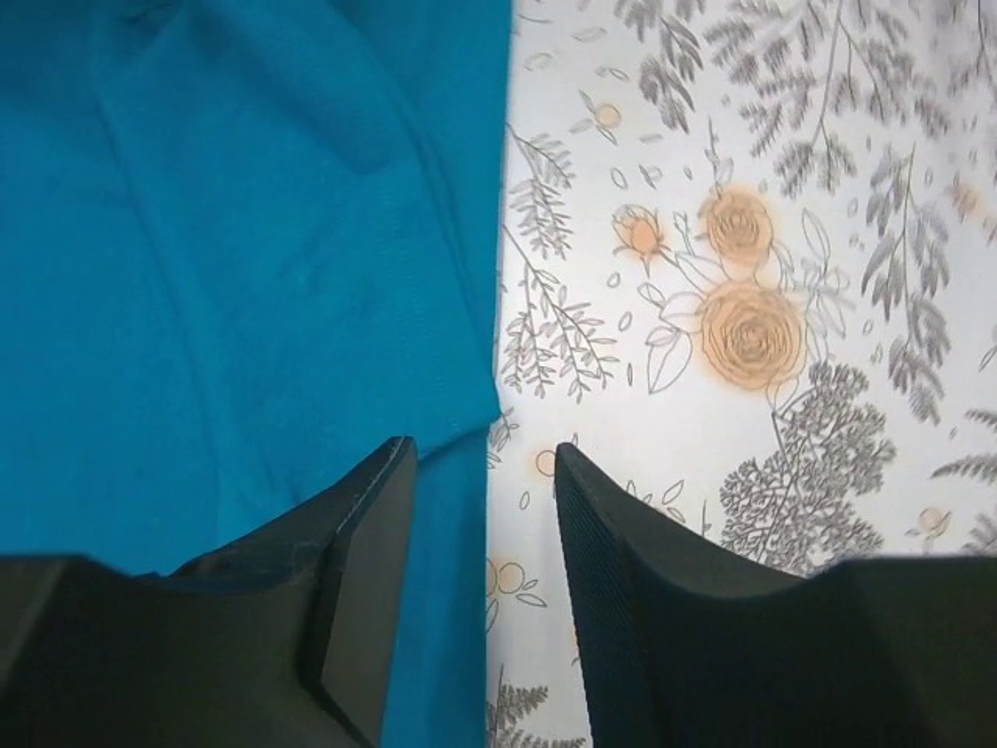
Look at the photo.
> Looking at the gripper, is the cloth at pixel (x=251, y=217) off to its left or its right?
It's left for the cloth at pixel (x=251, y=217).
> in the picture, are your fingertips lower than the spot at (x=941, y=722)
No.
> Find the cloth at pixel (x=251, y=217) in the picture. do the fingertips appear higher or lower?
The fingertips are lower in the picture.
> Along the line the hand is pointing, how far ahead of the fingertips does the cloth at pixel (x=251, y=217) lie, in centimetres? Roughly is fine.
Approx. 9 cm.
